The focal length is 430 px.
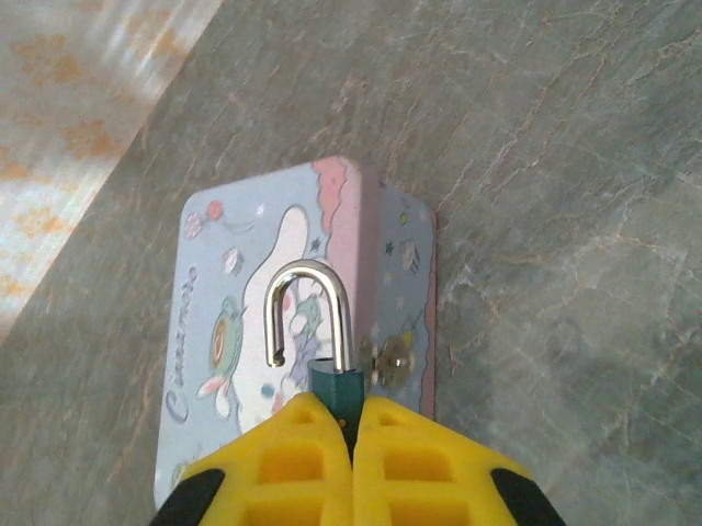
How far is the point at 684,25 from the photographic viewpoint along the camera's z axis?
0.583 feet

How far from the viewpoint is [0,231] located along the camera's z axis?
1.708 ft

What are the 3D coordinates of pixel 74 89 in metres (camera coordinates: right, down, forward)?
(-0.282, -0.171, 0.425)

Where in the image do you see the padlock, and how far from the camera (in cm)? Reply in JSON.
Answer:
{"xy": [332, 386], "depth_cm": 8.7}

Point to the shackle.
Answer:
(310, 274)

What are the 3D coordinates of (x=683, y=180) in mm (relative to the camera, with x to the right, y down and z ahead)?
(131, -32, 169)

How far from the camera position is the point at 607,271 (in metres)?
0.181

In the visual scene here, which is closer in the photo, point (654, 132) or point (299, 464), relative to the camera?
point (299, 464)

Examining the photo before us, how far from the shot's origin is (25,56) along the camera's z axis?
1.269 ft

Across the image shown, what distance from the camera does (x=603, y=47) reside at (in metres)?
0.196

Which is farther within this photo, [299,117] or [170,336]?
[299,117]

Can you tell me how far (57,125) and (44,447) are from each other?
37.2 centimetres

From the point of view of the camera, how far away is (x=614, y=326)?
17.6 cm

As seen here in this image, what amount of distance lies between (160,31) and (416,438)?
47.0cm

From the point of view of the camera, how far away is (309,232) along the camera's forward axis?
18.6 centimetres

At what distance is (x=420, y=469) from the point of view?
0.238 feet

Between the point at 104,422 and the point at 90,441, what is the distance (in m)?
0.036

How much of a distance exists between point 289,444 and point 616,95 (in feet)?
0.663

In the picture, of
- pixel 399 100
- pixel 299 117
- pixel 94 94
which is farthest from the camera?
pixel 94 94
